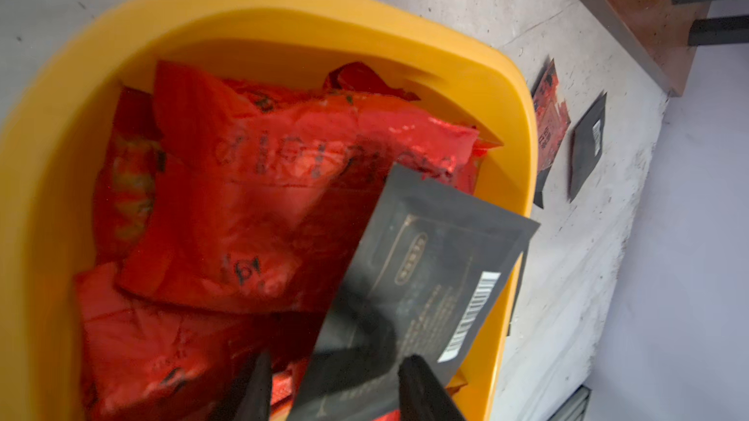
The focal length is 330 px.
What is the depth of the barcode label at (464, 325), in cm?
12.0
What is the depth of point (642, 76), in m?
0.430
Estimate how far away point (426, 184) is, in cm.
7.8
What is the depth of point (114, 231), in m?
0.085
